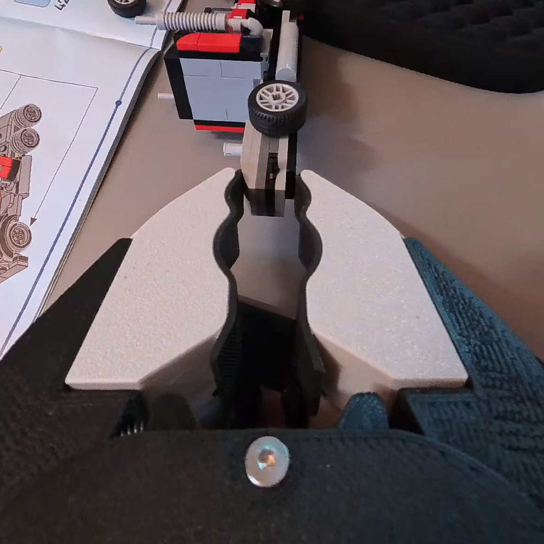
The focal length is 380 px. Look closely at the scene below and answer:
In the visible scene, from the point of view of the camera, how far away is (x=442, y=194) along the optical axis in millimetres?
177

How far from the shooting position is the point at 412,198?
17.7 cm

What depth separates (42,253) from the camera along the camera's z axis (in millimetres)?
164

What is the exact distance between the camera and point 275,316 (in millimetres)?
158

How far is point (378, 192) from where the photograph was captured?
0.18 metres

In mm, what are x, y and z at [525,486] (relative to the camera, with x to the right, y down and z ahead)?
(34, 27, 57)

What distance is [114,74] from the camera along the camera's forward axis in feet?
0.60

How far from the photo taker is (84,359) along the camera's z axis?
0.07 meters

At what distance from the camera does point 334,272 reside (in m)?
0.09

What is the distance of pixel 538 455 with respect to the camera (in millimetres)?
60
